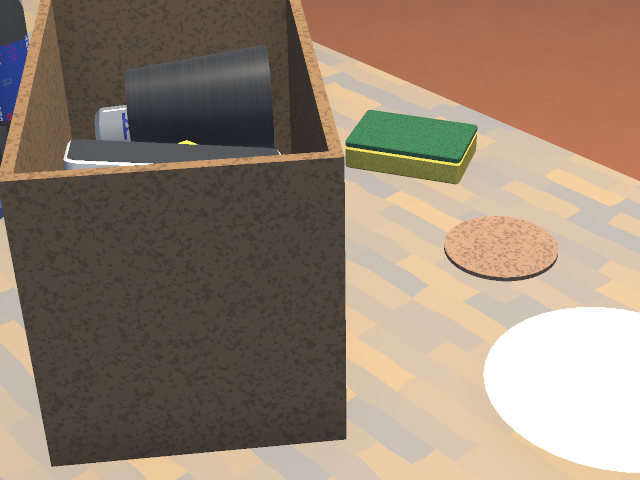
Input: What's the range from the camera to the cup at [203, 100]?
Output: roughly 0.82 metres
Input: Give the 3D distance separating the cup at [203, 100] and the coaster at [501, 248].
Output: roughly 0.31 metres
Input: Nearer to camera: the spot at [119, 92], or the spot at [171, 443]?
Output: the spot at [171, 443]
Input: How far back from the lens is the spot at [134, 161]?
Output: roughly 0.75 metres
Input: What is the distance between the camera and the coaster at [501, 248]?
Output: roughly 0.99 metres
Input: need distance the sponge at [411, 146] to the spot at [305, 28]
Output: roughly 0.28 metres
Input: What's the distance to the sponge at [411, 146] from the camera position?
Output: roughly 1.10 metres
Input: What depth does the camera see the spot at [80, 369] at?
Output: roughly 0.74 metres
